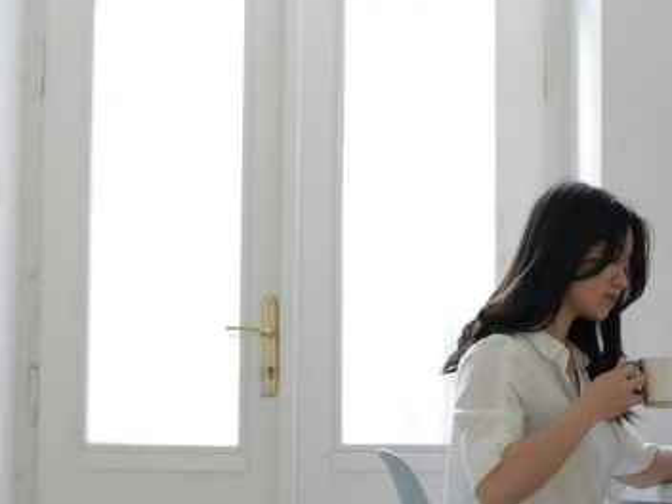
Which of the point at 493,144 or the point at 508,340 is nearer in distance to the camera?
the point at 508,340

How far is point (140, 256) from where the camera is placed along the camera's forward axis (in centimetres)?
387

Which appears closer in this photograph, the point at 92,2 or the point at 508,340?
the point at 508,340

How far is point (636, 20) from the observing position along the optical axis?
3379mm

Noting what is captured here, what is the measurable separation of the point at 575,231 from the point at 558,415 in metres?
0.27

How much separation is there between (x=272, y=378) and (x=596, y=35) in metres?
1.07

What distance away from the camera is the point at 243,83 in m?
3.89

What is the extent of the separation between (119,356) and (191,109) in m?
0.60

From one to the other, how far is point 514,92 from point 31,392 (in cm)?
132

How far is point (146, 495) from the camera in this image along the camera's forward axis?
379 cm

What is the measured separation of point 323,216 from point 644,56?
87 cm

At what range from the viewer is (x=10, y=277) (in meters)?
3.77

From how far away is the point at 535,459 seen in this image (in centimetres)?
225

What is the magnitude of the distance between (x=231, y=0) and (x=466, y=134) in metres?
0.64

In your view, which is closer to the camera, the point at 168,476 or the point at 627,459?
the point at 627,459

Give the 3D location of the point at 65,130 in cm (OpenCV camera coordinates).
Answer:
(-63, -28, 389)

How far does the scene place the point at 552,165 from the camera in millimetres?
3824

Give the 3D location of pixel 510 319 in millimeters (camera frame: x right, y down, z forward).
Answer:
(259, 101, 2440)

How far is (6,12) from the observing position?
148 inches

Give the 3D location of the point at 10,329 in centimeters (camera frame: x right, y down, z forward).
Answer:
(-74, 18, 377)

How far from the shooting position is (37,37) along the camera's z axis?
154 inches
